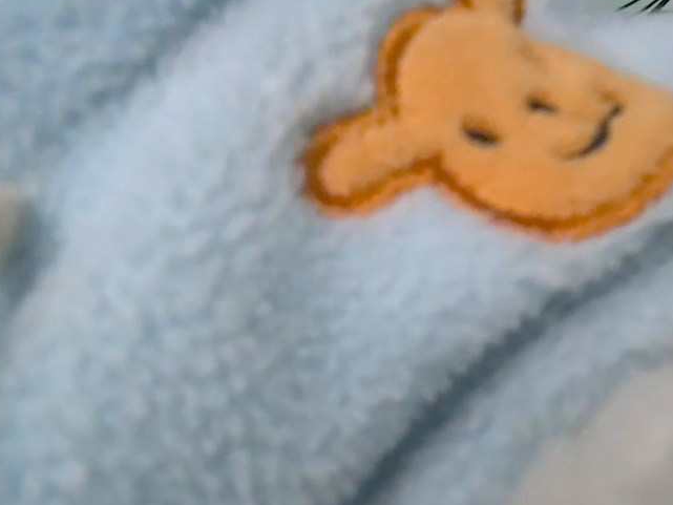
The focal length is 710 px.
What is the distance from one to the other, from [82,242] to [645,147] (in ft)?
0.153

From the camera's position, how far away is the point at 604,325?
6.2cm

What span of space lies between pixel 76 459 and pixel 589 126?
48 millimetres

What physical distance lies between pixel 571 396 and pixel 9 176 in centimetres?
4.9

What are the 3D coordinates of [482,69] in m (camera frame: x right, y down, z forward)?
(0.013, -0.014, 0.064)

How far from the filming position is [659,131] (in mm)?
63

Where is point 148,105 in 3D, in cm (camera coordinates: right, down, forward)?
(-1.5, -1.1, 6.1)

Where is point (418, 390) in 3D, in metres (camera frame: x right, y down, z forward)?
(0.007, 0.011, 0.057)

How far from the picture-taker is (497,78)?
0.209 feet

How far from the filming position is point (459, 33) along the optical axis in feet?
0.216

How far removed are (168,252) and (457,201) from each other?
0.024 metres

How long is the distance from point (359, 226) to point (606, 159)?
0.070ft

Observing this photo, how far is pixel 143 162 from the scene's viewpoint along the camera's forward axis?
0.189ft

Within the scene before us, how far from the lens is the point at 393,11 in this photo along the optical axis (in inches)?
2.59

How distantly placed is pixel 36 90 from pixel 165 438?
0.095ft

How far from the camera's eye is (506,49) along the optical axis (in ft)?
0.216

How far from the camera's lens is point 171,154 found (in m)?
0.058

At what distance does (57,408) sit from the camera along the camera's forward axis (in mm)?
50
